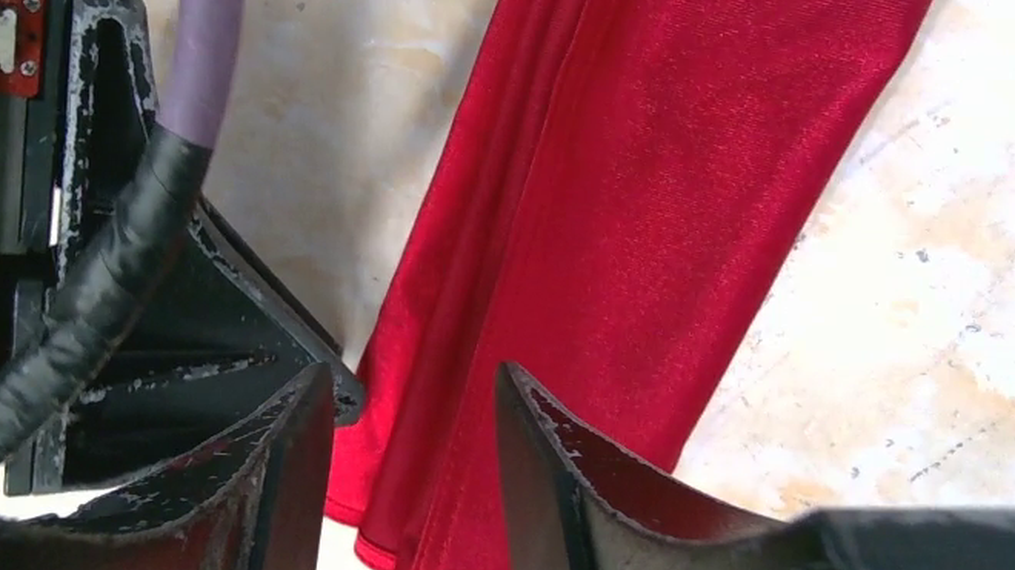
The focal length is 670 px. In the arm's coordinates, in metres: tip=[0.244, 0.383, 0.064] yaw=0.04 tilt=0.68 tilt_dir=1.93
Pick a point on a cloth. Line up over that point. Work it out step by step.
Cloth: at (700, 37)
Spot straight below the gripper: (448, 327)
Offset right in the picture ≈ 0.059 m
Offset up in the picture ≈ 0.075 m
Picture right, in the arm's axes = (cos(yaw), sin(yaw)) = (cos(0.04), sin(0.04)) = (0.999, 0.040)
Picture up, in the arm's axes = (-sin(yaw), cos(yaw)) = (-0.040, 0.999)
Move = offset right × picture right + offset up × picture up = 0.059 × (0.999, 0.040) + 0.075 × (-0.040, 0.999) = (0.056, 0.077) m
New position = tip + move = (0.244, 0.383) + (0.056, 0.077) = (0.300, 0.460) m
Length of the move = √(0.056² + 0.077²) = 0.095 m
Lined up before the move (within 0.02 m)? 0.095 ≥ 0.02, so no
